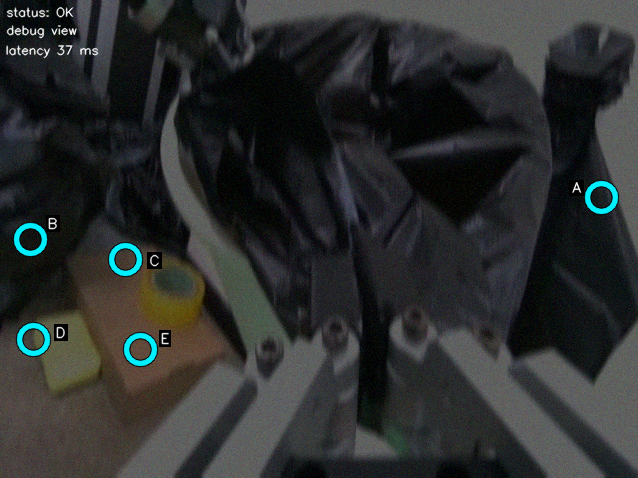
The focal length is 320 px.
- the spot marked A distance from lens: 337mm
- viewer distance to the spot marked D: 537mm
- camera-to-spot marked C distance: 698mm
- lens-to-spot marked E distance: 553mm
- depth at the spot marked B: 516mm
